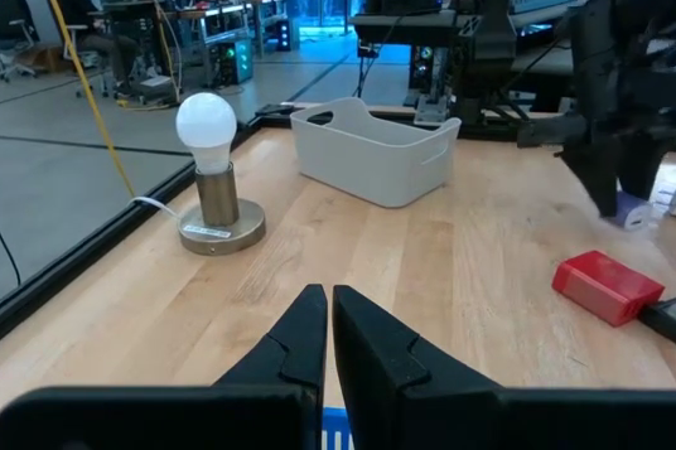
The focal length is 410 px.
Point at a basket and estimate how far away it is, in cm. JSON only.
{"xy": [381, 159], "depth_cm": 47.0}
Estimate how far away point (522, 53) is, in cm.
94.4
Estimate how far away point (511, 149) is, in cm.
64.3
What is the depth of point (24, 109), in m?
4.30
